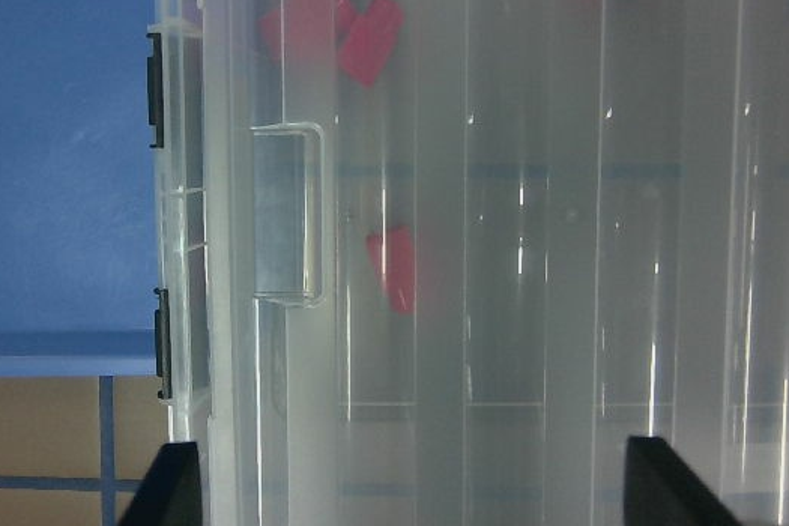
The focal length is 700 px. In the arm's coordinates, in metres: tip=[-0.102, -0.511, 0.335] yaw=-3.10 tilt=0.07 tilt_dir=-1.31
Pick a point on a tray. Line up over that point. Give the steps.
Tray: pixel (21, 143)
Spot straight below the gripper: (383, 262)
Error right in the picture ≈ -0.253 m
Error up in the picture ≈ 0.092 m
Picture right, in the arm's axes = (cos(yaw), sin(yaw)) = (cos(-3.10), sin(-3.10)) = (-0.999, -0.042)
Picture up, in the arm's axes = (-sin(yaw), cos(yaw)) = (0.042, -0.999)
Move = error right × picture right + error up × picture up = -0.253 × (-0.999, -0.042) + 0.092 × (0.042, -0.999) = (0.257, -0.081) m
Goal = tip + move = (-0.102, -0.511) + (0.257, -0.081) = (0.155, -0.592) m
Distance to move = √(0.257² + (-0.081)²) = 0.269 m
Lined up to begin with (within 0.02 m)? 0.269 ≥ 0.02, so no
